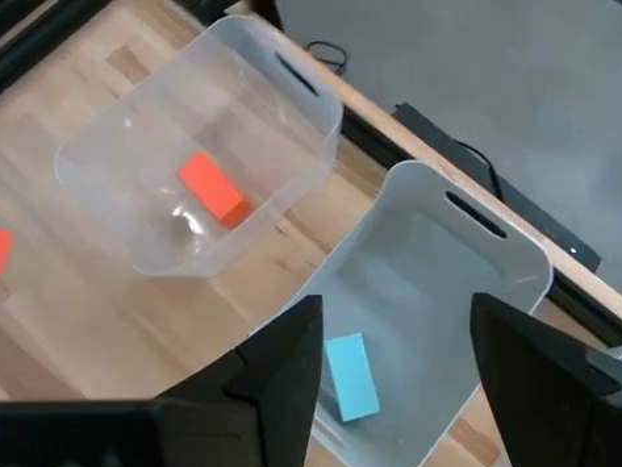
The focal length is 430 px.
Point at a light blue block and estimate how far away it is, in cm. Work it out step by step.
Location: (350, 375)
Edge pixels: (342, 335), (361, 417)
Span in the image = √((361 − 342)² + (417 − 335)²) = 84 px
True span ≈ 6.2 cm
Depth = focal length × true span / span in the image = 430 × 6.2 / 84 = 31.7 cm
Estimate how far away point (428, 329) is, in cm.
36.3
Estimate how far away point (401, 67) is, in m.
1.446
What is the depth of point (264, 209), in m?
0.369
